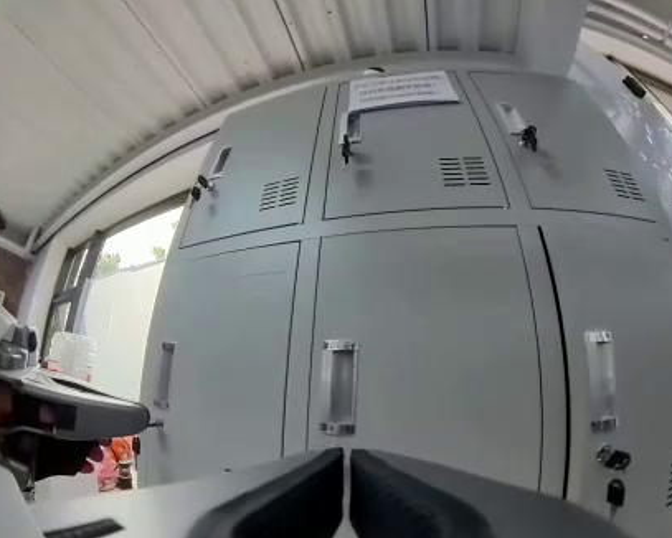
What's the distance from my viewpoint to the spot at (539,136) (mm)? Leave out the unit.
342

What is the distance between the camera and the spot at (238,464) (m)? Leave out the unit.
0.237

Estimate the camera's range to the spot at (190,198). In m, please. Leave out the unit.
0.503

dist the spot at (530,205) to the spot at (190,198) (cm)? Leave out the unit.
61.1

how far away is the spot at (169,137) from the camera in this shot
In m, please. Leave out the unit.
1.523

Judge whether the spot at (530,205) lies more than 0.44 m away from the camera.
Nope.

